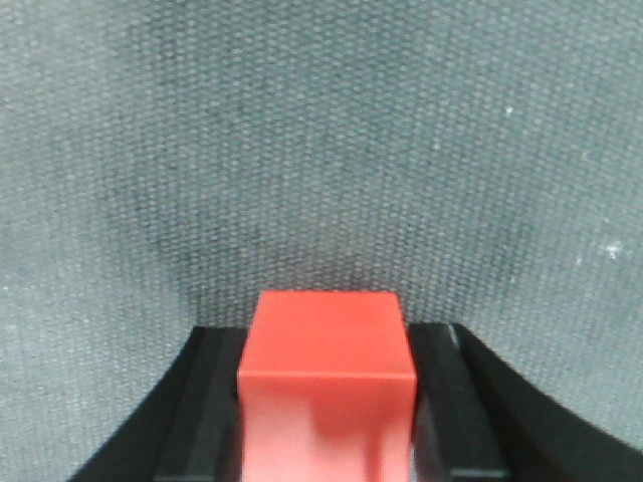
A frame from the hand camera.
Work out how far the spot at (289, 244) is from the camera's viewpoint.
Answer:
0.118 metres
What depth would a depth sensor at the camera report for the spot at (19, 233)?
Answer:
0.119 metres
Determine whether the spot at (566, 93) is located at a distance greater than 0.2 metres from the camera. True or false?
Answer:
false
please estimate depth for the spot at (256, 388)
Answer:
0.093 metres
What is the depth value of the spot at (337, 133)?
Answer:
0.108 metres
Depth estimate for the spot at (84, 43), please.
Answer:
0.103 metres
